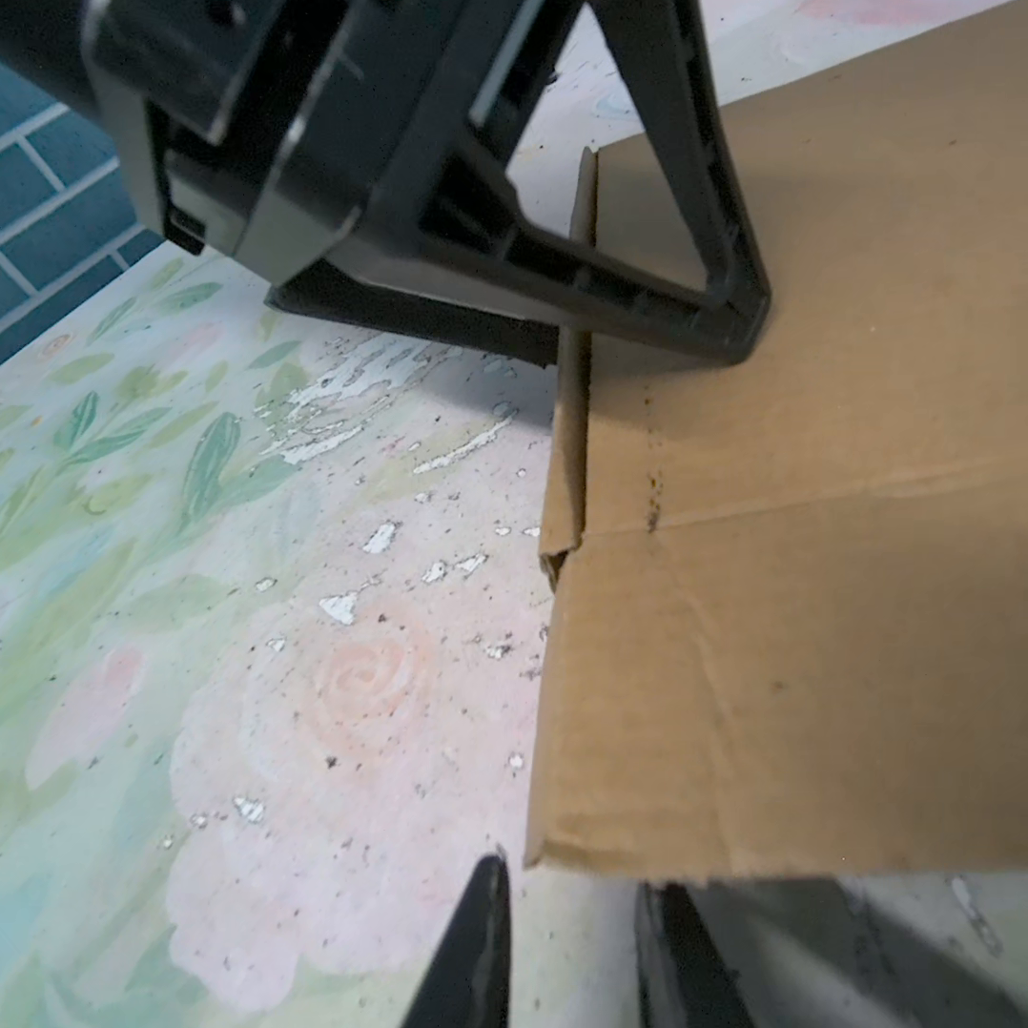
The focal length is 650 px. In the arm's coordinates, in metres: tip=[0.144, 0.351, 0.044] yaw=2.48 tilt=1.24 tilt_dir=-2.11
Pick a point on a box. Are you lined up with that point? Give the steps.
Box: pixel (1008, 578)
Spot straight below the gripper: (556, 886)
Offset right in the picture ≈ 0.067 m
Offset up in the picture ≈ 0.022 m
Picture right, in the arm's axes = (cos(yaw), sin(yaw)) = (cos(2.48), sin(2.48)) = (-0.789, 0.614)
Picture up, in the arm's axes = (-sin(yaw), cos(yaw)) = (-0.614, -0.789)
Move = offset right × picture right + offset up × picture up = 0.067 × (-0.789, 0.614) + 0.022 × (-0.614, -0.789) = (-0.066, 0.024) m
Goal = tip + move = (0.144, 0.351) + (-0.066, 0.024) = (0.078, 0.375) m
Distance to move = √((-0.066)² + 0.024²) = 0.070 m
Lined up (within 0.02 m)? 0.070 ≥ 0.02, so no
